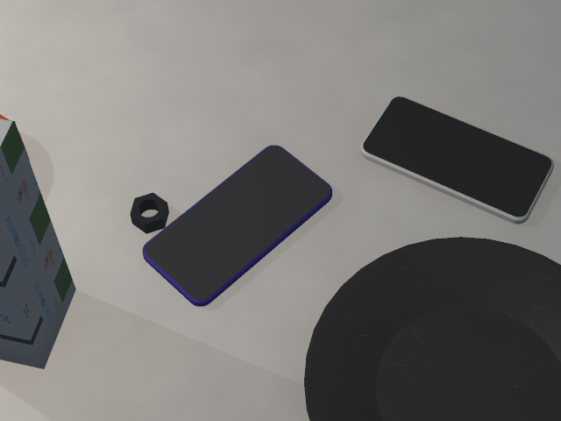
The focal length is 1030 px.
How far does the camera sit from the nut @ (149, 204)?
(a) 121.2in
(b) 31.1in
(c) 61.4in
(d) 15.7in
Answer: b
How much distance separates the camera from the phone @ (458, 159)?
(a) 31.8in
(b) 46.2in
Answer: a
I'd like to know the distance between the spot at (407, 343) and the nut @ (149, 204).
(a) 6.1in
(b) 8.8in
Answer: b
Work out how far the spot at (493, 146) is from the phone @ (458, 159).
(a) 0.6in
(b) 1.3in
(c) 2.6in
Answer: b
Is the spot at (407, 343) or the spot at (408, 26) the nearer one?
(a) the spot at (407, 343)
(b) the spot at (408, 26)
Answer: a
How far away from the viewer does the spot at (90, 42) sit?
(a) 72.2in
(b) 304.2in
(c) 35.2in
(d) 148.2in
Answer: c
